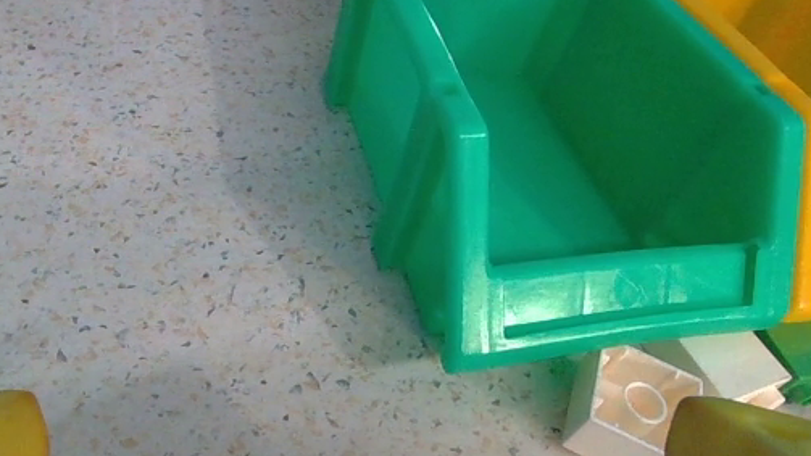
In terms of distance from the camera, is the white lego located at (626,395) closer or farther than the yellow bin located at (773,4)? closer
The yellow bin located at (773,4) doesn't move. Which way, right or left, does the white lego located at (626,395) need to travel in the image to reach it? right
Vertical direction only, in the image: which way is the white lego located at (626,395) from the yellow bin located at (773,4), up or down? down
